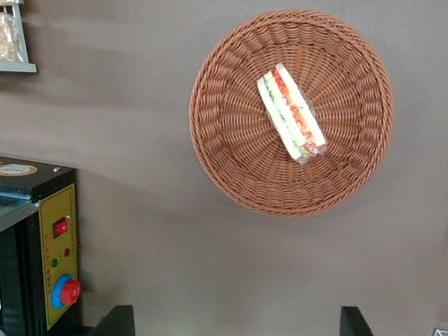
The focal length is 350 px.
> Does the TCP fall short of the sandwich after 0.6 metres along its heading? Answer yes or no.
No.
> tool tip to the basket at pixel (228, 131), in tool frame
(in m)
Left: 0.044 metres; up: 0.092 metres; forward: 0.410 metres.
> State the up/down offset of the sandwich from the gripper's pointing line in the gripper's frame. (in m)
Up: 0.113 metres.
